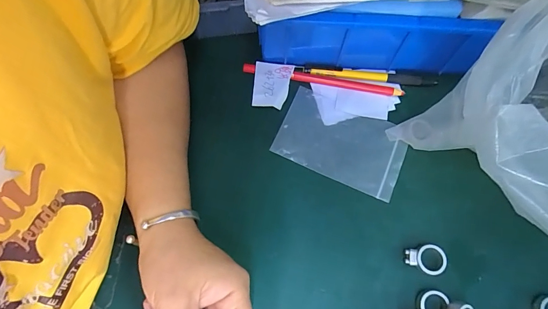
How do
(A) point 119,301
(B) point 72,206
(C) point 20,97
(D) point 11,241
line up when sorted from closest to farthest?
1. (C) point 20,97
2. (D) point 11,241
3. (B) point 72,206
4. (A) point 119,301

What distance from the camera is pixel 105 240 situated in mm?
250

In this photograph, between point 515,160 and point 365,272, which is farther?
point 365,272

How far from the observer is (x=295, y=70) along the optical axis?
1.187ft

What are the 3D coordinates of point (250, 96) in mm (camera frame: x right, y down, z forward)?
(-25, -61, 351)

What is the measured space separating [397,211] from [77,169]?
0.27m

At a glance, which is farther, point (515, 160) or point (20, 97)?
point (515, 160)

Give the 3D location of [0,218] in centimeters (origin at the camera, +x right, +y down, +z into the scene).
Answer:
(-14.8, 3.4, 18.0)

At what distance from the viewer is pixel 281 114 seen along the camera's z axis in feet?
1.15

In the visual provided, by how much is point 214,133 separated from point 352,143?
14.0 cm

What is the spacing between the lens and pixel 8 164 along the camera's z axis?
170mm

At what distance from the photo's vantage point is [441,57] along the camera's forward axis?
33.3 cm

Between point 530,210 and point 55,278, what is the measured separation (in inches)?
12.41

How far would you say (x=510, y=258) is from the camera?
0.998 ft

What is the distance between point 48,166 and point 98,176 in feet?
0.13

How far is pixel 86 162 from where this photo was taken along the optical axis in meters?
0.22

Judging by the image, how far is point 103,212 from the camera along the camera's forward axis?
23.7 cm

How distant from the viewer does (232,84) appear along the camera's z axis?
0.36m

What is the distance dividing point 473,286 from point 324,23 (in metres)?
0.27

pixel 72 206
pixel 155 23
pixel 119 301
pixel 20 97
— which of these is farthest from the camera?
pixel 119 301

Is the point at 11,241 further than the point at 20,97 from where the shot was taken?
Yes

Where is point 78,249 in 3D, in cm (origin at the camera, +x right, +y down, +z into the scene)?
(-13.3, 6.5, 22.8)

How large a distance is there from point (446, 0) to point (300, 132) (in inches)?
6.62
